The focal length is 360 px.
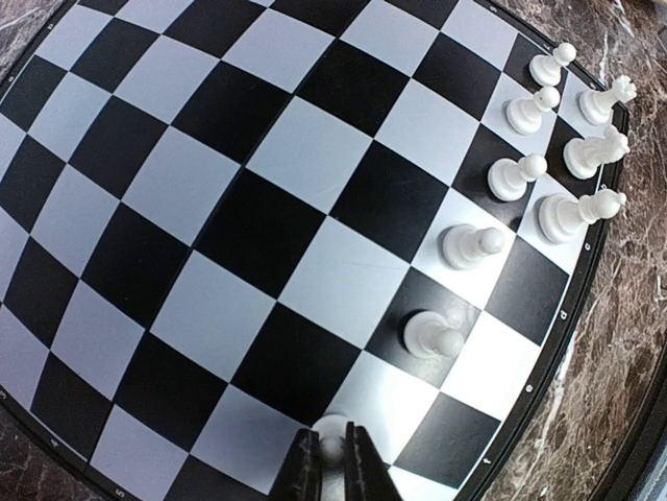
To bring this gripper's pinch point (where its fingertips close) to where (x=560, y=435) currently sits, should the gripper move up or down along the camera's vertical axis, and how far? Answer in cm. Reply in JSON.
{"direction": "down", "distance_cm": 3.5}

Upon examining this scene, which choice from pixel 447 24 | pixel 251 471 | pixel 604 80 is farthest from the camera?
pixel 604 80

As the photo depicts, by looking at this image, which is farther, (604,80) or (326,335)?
(604,80)

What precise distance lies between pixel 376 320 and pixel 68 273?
11.0 cm

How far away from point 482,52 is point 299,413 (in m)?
0.158

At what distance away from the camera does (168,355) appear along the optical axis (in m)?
0.107

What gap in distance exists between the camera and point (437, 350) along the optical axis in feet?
0.306

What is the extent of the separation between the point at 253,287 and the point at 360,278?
34 millimetres

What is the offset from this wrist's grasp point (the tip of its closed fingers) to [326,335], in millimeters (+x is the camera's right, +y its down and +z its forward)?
(-2, -28, 19)

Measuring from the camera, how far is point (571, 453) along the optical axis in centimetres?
13.0

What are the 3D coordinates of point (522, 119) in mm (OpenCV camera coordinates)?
(77, -51, 118)

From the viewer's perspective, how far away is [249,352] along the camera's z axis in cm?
10.9

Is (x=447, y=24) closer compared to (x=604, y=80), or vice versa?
(x=447, y=24)

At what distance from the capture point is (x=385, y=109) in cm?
12.0

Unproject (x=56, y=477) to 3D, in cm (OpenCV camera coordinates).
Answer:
(-12.6, 10.6, 11.1)

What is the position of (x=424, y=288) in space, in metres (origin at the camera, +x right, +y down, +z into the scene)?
(0.033, 0.012, 0.115)

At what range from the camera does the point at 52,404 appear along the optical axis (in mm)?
101

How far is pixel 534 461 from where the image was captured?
0.129 metres

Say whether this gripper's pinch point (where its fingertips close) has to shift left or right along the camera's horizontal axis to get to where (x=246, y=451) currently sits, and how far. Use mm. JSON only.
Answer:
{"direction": "left", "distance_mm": 29}

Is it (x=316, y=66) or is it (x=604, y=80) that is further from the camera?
(x=604, y=80)

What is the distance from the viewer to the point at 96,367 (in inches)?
4.10

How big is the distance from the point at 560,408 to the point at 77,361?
20.5 centimetres

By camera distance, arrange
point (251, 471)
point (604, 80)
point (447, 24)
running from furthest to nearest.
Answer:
point (604, 80), point (447, 24), point (251, 471)

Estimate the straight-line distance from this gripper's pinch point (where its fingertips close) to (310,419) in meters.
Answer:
0.017

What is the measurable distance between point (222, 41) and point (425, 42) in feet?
0.265

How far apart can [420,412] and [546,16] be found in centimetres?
22.4

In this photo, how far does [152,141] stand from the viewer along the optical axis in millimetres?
112
